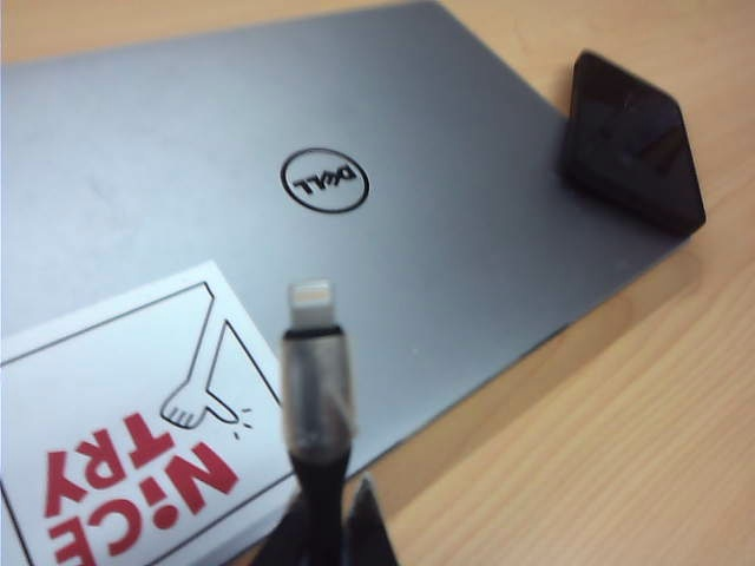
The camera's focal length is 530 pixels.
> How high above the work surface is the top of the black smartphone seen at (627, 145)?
3.5 cm.
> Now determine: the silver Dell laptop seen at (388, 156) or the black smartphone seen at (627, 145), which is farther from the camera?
The black smartphone.
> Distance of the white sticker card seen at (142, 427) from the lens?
16.4 cm.
